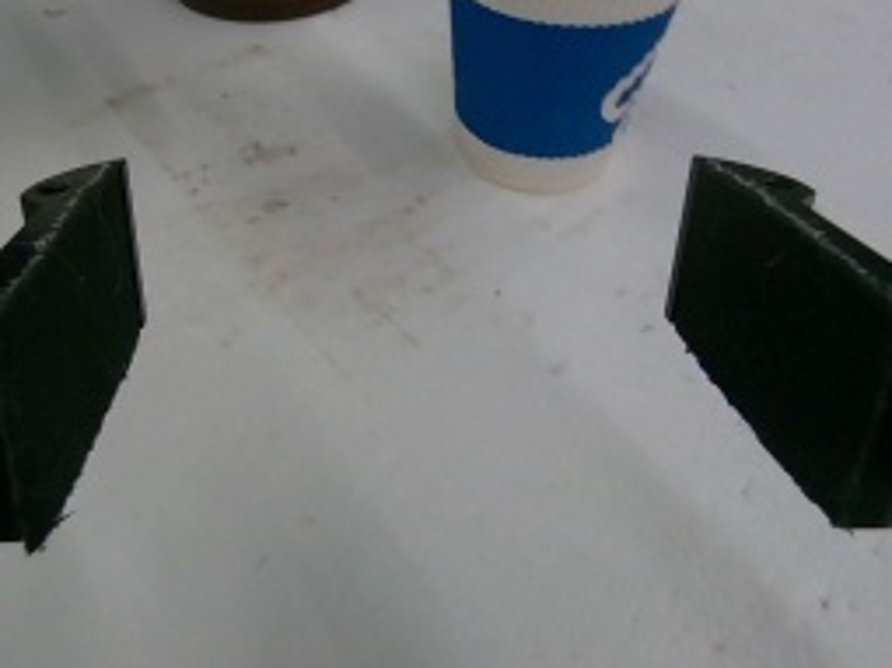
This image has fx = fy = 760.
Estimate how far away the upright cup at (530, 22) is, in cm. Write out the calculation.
True size ≈ 6.4 cm
Edge pixels: (452, 22), (669, 22)
Size in pixels = 669 − 452 = 217 px
Distance = focal length × true size / size in pixels = 760 × 6.4 / 217 = 22.4 cm
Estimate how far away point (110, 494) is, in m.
0.19
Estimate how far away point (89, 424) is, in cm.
9.3
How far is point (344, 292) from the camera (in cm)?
23.8
